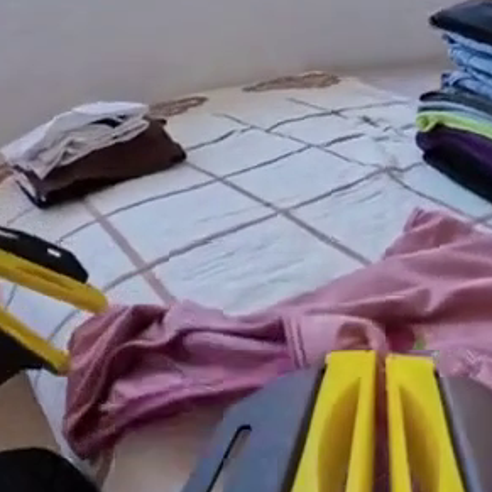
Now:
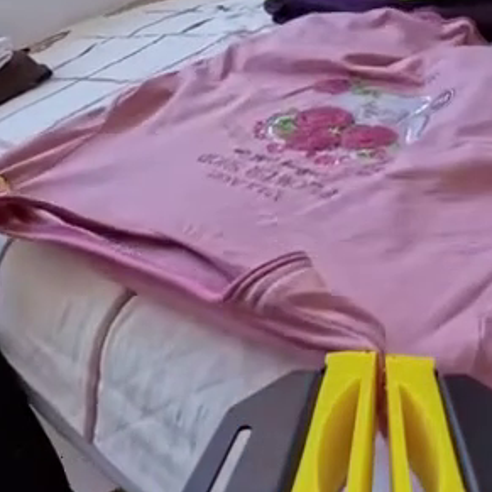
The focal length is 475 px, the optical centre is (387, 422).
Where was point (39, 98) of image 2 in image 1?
[169, 191]
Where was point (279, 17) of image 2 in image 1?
[429, 158]
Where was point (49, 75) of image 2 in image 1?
[183, 158]
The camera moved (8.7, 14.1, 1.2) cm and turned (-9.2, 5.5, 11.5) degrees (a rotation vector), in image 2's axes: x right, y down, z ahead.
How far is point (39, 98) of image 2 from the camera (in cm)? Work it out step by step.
In image 1: (169, 191)
Lens distortion: too large to triangulate
Depth: about 51.3 cm
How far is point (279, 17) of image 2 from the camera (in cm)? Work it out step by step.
In image 1: (429, 158)
Lens distortion: too large to triangulate
Depth: about 62.0 cm
